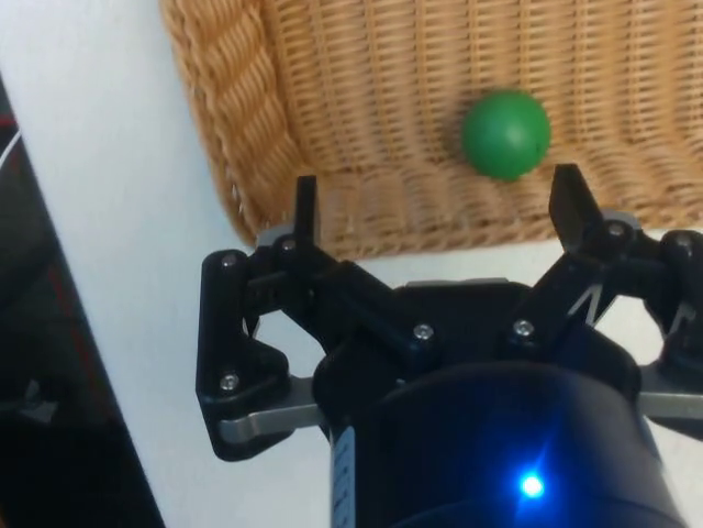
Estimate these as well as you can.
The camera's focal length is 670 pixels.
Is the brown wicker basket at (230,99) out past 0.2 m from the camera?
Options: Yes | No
Yes
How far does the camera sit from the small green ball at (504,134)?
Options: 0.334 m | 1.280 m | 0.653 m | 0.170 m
0.334 m
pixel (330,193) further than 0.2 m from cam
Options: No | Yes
Yes
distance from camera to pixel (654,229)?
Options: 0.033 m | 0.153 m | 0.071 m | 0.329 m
0.329 m
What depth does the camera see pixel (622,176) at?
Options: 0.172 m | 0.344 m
0.344 m
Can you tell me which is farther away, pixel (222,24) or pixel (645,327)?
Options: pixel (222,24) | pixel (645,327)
pixel (645,327)
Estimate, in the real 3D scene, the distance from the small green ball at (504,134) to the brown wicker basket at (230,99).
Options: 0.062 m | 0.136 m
0.136 m
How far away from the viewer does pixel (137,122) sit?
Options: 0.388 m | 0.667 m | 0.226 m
0.388 m
